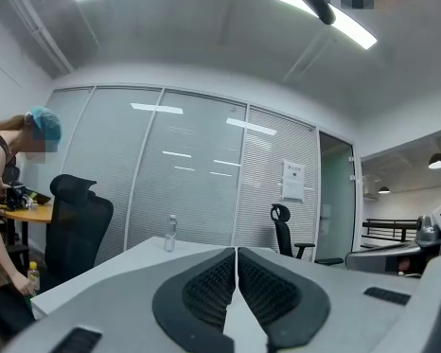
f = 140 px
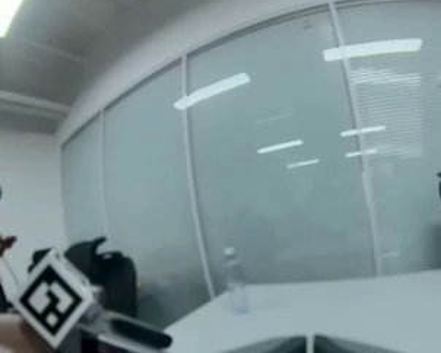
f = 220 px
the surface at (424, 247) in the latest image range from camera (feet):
2.4
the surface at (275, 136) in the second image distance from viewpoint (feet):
4.2
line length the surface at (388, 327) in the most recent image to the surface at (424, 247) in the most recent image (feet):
2.4
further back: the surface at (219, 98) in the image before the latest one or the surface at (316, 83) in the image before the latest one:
surface at (316, 83) in the image before the latest one
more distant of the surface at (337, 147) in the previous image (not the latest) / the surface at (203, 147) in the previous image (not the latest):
surface at (337, 147) in the previous image (not the latest)
